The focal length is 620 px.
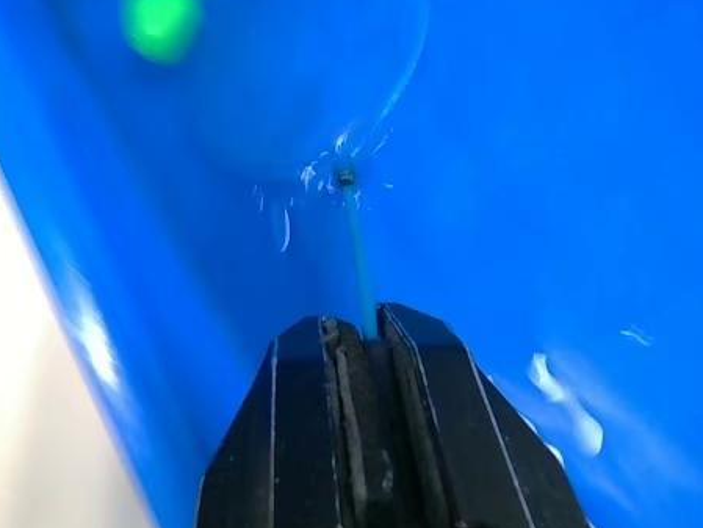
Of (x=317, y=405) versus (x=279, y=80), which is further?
(x=279, y=80)

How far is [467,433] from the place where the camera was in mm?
63

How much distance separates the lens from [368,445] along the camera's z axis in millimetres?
63

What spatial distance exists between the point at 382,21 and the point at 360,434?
135mm

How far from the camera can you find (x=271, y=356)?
73 mm

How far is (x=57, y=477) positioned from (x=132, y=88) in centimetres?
10.8

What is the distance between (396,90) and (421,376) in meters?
0.11

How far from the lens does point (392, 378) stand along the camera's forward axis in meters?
0.07

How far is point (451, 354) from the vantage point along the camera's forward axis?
0.07 meters

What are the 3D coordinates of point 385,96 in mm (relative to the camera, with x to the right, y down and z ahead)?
(9, -44, 163)

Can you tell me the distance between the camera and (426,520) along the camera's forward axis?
6.1cm

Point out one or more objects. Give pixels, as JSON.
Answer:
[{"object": "net", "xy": [349, 227]}]

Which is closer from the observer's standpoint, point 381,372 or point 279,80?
point 381,372

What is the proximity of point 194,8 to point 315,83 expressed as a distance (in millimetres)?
38

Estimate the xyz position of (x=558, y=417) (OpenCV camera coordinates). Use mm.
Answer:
(50, 38, 152)

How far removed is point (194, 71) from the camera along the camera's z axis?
0.16 meters

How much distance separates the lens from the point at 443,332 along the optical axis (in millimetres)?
77
